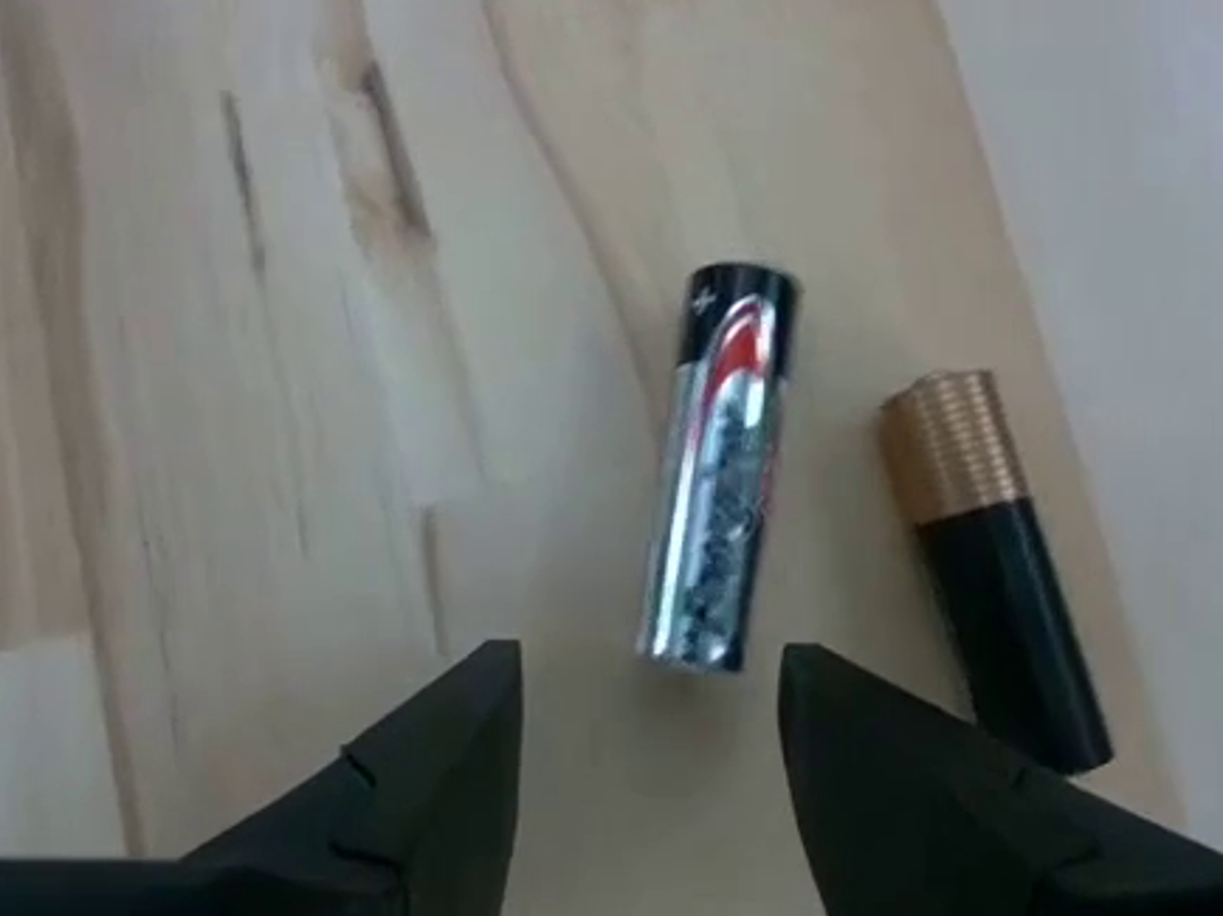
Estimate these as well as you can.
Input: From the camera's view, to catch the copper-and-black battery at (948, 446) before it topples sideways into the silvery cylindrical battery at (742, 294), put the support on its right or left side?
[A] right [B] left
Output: B
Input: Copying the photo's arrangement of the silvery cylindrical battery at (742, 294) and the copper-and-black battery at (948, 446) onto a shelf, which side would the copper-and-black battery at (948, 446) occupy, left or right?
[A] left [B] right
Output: B
